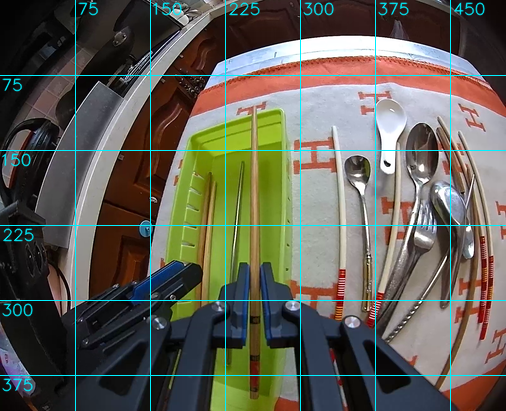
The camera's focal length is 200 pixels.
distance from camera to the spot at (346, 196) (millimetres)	165
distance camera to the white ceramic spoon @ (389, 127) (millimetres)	156
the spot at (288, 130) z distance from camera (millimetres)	211
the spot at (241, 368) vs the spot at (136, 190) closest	spot at (241, 368)
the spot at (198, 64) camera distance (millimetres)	469
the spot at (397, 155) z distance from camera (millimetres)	148
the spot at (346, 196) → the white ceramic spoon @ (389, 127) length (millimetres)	102
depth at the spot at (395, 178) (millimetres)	147
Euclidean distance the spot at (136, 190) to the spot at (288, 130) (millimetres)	326
